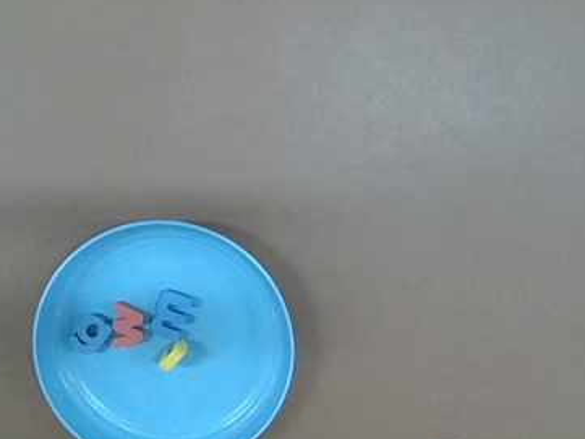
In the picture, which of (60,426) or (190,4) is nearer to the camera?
(190,4)

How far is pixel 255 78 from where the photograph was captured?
1.538 feet

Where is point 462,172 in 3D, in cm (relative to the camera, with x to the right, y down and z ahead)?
(12.8, -3.5, 47.4)

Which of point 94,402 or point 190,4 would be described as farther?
point 94,402

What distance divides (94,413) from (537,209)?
37.8 centimetres

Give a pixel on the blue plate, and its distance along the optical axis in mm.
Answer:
(237, 397), 492 mm

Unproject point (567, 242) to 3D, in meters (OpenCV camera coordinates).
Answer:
(0.211, 0.017, 0.479)

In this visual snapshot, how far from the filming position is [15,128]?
18.73 inches

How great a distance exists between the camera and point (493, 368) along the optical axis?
0.492m

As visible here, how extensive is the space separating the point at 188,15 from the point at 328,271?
0.218m

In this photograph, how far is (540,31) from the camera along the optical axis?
0.461 meters

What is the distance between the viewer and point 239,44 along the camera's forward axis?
0.466 m

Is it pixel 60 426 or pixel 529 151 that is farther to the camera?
pixel 60 426

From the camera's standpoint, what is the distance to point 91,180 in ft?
1.572

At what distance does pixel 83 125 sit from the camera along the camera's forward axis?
18.69 inches

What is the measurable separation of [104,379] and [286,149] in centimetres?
23.0

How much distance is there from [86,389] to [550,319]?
1.206 ft

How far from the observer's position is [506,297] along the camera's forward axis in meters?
0.485
